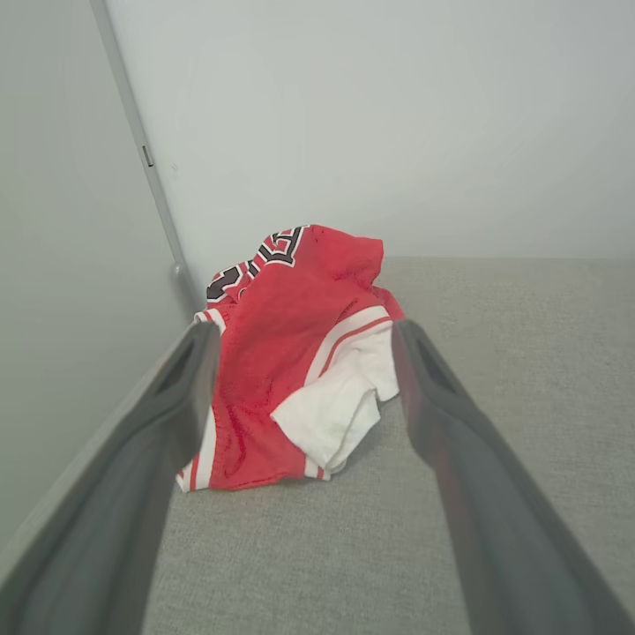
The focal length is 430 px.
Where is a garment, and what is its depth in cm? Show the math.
Position in the image: (299, 310)
Edges: (282, 478), (311, 225)
Size in the image = √((311 - 282)² + (478 - 225)²) = 255 px
Real size ≈ 18.3 cm
Depth = focal length × real size / size in the image = 430 × 18.3 / 255 = 30.9 cm
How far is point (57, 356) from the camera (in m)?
0.613
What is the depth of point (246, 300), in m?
0.277
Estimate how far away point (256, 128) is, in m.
0.692
